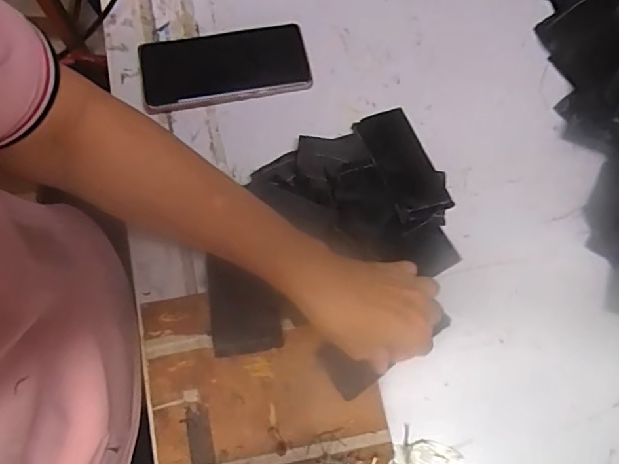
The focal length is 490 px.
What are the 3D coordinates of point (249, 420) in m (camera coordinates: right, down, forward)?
(-0.047, 0.147, 0.371)

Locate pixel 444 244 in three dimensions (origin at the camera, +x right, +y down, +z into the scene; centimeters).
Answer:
(12.0, 1.2, 44.2)

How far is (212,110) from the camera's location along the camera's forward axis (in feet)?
1.562

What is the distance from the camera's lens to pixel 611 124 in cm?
46.7

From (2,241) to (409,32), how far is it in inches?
16.91

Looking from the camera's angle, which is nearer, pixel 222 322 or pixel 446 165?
pixel 222 322

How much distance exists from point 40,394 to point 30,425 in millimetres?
19

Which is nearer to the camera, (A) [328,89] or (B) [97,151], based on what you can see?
(B) [97,151]

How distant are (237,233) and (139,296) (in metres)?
0.147

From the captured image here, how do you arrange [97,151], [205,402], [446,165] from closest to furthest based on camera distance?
[97,151]
[205,402]
[446,165]

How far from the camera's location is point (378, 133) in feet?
1.554

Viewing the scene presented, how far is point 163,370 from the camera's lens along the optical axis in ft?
1.247

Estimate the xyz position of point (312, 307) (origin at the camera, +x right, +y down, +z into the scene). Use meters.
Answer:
(0.002, 0.050, 0.317)

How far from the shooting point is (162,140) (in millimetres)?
322

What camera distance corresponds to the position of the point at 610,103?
47.0 centimetres

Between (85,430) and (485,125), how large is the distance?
438 millimetres

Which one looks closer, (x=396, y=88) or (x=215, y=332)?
(x=215, y=332)

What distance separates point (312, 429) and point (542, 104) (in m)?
0.380

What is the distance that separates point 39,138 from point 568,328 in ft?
1.413

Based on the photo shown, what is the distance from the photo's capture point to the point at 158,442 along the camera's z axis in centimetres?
36.3

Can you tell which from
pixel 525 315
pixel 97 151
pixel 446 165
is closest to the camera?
pixel 97 151

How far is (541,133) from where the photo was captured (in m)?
0.487

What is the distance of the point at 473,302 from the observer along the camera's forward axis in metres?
0.422
